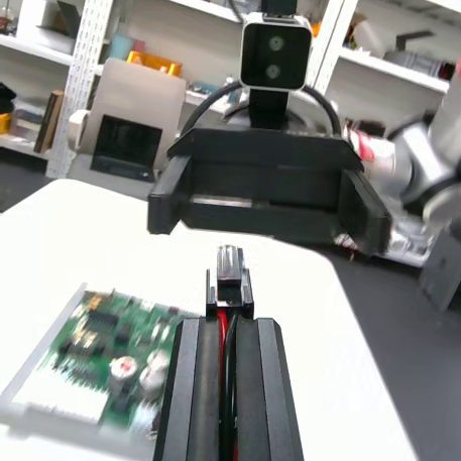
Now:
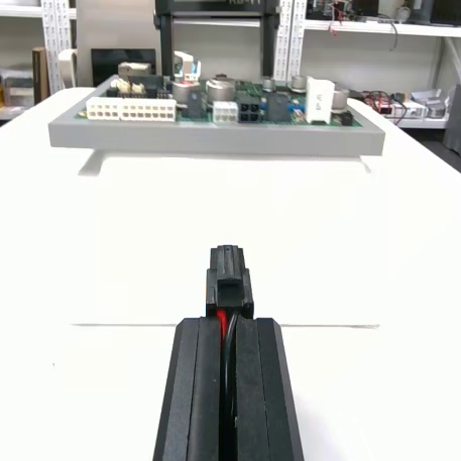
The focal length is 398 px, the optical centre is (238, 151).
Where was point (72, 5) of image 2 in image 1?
[101, 61]
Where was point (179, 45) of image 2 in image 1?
hidden
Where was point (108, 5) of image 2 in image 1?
[131, 79]
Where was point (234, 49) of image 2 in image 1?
hidden
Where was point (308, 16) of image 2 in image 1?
hidden
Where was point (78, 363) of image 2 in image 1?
out of view
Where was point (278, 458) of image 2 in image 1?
on the gripper
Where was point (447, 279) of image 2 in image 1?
out of view
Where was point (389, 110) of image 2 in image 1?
hidden
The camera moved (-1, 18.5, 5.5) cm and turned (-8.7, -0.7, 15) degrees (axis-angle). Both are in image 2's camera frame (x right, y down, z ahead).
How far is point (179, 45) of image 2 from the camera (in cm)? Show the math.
Same point in image 1: hidden, so can't triangulate
Estimated depth: about 278.2 cm
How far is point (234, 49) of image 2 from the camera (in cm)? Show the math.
Same point in image 1: hidden, so can't triangulate
Estimated depth: about 282.6 cm
